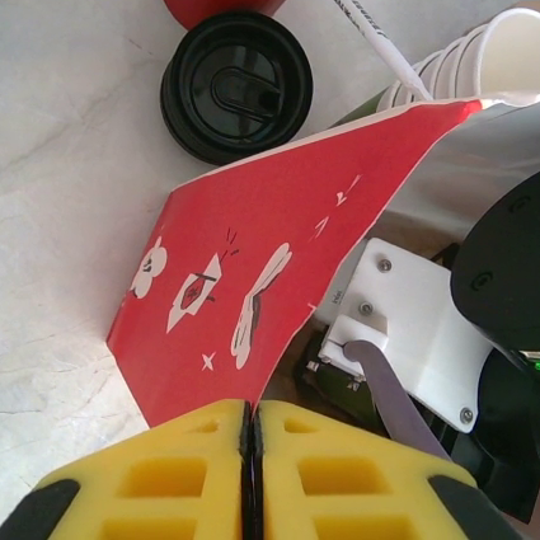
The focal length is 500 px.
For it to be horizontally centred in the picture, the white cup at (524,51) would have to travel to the left.
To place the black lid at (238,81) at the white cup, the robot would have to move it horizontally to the right in the image.
